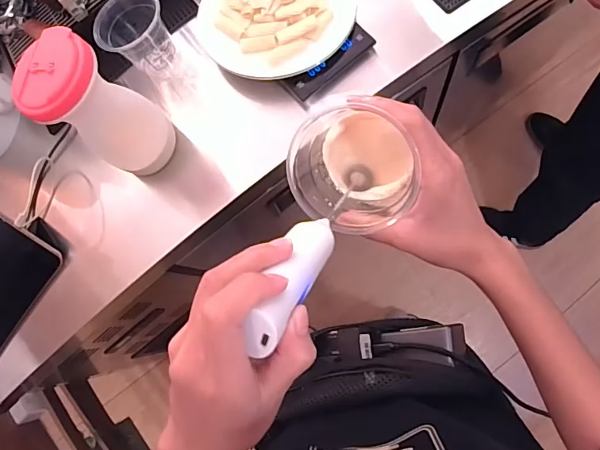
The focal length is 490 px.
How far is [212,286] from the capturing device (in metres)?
0.23

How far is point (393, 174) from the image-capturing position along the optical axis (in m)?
0.41

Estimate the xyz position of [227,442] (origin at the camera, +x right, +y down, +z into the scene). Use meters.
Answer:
(-0.042, 0.122, 0.255)

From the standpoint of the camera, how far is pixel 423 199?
1.092 ft

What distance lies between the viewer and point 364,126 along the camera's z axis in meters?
0.39

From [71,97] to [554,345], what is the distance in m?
0.47

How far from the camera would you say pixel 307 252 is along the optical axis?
0.28 m

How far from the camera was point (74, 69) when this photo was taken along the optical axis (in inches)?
15.84

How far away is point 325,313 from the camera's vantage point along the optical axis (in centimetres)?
134.4

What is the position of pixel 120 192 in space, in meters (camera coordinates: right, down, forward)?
(-0.266, -0.050, 0.691)

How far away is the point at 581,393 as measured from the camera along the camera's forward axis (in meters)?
0.31

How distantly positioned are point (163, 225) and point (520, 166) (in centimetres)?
107.2

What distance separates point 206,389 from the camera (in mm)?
224

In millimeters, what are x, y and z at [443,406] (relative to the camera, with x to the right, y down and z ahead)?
(117, 150, 371)
